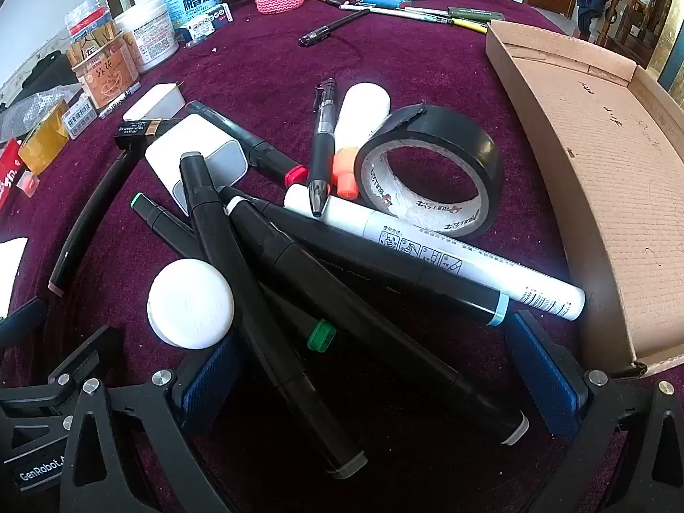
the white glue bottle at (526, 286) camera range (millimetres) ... 104
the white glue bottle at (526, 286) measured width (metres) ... 0.013
